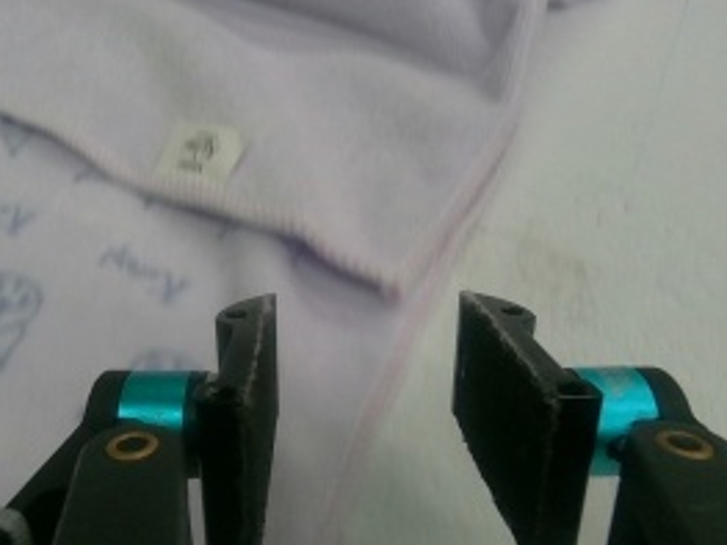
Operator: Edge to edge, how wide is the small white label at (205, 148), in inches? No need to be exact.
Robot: 1 inch
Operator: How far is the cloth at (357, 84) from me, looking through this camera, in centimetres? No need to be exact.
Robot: 21 centimetres
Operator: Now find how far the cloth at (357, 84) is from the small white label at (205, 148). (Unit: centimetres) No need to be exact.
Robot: 6 centimetres
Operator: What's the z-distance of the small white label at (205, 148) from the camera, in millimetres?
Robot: 193 millimetres
